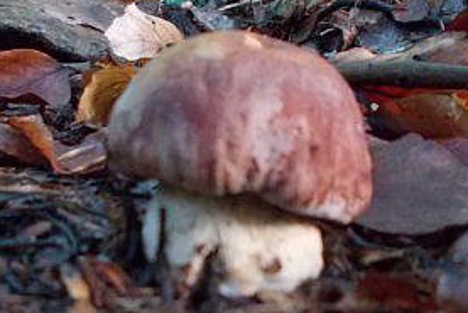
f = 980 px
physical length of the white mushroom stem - 5 centimeters
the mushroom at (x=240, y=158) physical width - 7 centimeters
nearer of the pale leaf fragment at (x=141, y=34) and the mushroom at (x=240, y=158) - the mushroom
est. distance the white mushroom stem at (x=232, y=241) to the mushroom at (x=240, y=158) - 3 centimeters
